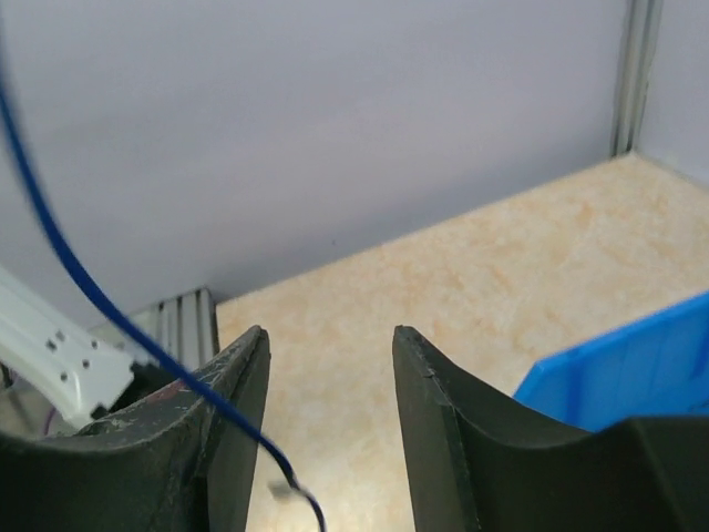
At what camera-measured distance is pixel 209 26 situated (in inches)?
21.70

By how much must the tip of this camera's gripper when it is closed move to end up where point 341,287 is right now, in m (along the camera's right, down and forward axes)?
(-0.011, 0.009, 0.530)

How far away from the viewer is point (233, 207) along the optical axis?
2.241ft

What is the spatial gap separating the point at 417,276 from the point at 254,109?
0.309 m

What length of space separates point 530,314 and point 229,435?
528 mm

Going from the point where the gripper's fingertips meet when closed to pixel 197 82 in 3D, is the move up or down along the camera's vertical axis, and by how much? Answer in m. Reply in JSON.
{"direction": "up", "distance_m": 0.245}

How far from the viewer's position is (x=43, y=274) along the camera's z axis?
655 mm

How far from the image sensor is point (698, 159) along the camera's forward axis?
0.702 metres

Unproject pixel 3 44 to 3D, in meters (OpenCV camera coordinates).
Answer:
(-0.374, -0.236, 0.500)

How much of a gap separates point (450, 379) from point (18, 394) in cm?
74.1

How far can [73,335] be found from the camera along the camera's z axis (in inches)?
15.31

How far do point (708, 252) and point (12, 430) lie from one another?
89.0cm

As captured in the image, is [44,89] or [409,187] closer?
[44,89]

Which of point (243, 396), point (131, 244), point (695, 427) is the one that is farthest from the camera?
point (131, 244)

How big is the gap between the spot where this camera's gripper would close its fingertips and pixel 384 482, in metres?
0.353

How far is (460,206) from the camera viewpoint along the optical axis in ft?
2.617

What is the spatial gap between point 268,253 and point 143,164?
220 millimetres

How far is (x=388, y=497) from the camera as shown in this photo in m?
0.439

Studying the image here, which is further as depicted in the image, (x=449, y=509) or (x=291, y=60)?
(x=291, y=60)

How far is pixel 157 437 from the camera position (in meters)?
0.065

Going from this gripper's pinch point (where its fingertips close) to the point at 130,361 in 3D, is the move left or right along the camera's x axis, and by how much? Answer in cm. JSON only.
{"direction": "left", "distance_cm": 18.8}

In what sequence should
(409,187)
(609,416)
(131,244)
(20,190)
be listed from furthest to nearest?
(409,187), (131,244), (20,190), (609,416)

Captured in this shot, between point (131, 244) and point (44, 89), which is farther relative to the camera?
point (131, 244)

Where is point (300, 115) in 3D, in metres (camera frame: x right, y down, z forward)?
(-0.072, -0.200, 0.639)

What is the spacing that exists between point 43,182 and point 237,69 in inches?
11.06

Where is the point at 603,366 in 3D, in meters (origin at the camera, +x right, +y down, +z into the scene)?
(0.206, 0.083, 0.396)

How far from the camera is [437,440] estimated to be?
3.36 inches
